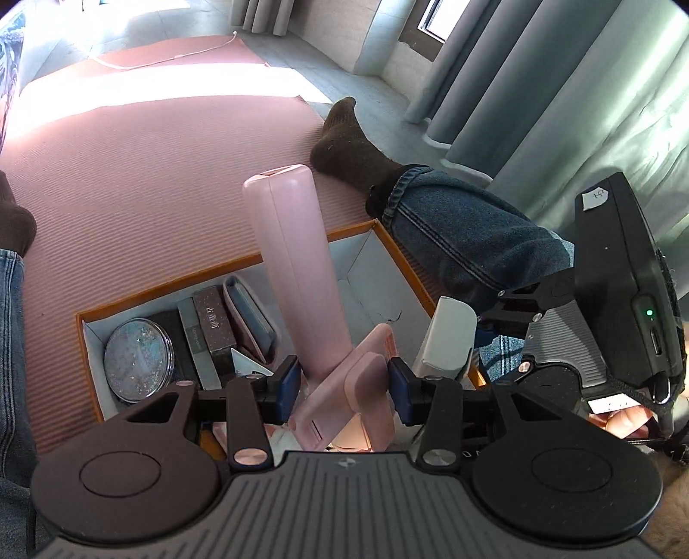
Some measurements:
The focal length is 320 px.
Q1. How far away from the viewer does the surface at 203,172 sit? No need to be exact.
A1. Roughly 37 centimetres from the viewpoint.

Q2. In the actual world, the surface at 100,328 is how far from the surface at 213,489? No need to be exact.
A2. It's about 23 centimetres.

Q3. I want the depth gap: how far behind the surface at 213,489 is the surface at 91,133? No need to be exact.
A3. About 32 centimetres further away.

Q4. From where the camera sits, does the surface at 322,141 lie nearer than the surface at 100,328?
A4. nope

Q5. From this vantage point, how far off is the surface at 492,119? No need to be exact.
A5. It's 52 centimetres away.

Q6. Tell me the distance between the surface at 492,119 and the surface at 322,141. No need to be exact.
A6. Close to 35 centimetres.

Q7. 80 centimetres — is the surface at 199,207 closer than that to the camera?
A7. yep

